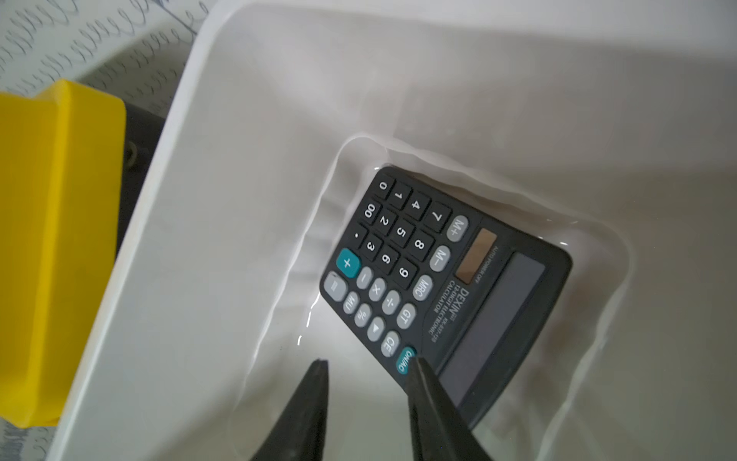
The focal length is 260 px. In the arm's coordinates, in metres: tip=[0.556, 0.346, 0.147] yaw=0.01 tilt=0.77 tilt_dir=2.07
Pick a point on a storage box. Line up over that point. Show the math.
Storage box: at (223, 208)
Where the gripper would land: (413, 336)
Error right in the image ≈ -0.080 m
Error up in the image ≈ 0.065 m
Image right, in the arm's axes = (cos(yaw), sin(yaw)) = (cos(0.01), sin(0.01)) = (1.000, 0.010)
Image up, in the arm's axes = (-sin(yaw), cos(yaw)) = (-0.010, 1.000)
Move = error right × image right + error up × image up = -0.080 × (1.000, 0.010) + 0.065 × (-0.010, 1.000) = (-0.081, 0.064) m
New position = tip + move = (0.556, 0.346) + (-0.081, 0.064) = (0.475, 0.410) m
Length of the move = √((-0.081)² + 0.064²) = 0.103 m
Lined up already (within 0.02 m)? 0.103 ≥ 0.02, so no
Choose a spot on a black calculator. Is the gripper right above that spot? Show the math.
Black calculator: at (435, 287)
Where the gripper would land: (413, 336)
Error right in the image ≈ 0.014 m
Error up in the image ≈ 0.028 m
Image right, in the arm's axes = (cos(yaw), sin(yaw)) = (cos(0.01), sin(0.01)) = (1.000, 0.010)
Image up, in the arm's axes = (-sin(yaw), cos(yaw)) = (-0.010, 1.000)
Move = error right × image right + error up × image up = 0.014 × (1.000, 0.010) + 0.028 × (-0.010, 1.000) = (0.014, 0.028) m
New position = tip + move = (0.556, 0.346) + (0.014, 0.028) = (0.570, 0.374) m
Length of the move = √(0.014² + 0.028²) = 0.031 m
Lined up (within 0.02 m)? 0.031 ≥ 0.02, so no
